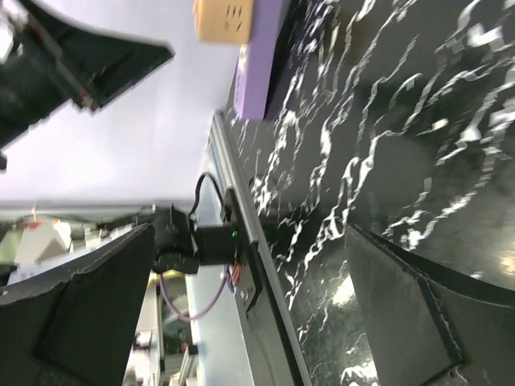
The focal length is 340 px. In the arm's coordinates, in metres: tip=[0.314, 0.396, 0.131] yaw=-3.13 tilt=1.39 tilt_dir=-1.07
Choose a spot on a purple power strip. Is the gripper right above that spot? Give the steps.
Purple power strip: pixel (253, 71)
Where the gripper would land: (443, 233)
Offset right in the image ≈ -0.205 m
Offset up in the image ≈ 0.205 m
Image right, in the arm's axes = (cos(yaw), sin(yaw)) = (cos(-3.13), sin(-3.13)) = (-1.000, -0.012)
Image up, in the arm's axes = (-sin(yaw), cos(yaw)) = (0.012, -1.000)
Move = offset right × image right + offset up × image up = -0.205 × (-1.000, -0.012) + 0.205 × (0.012, -1.000) = (0.207, -0.203) m
Goal = tip + move = (0.314, 0.396) + (0.207, -0.203) = (0.521, 0.193) m
Length of the move = √(0.207² + (-0.203)²) = 0.290 m
Lined up (within 0.02 m)? 0.290 ≥ 0.02, so no
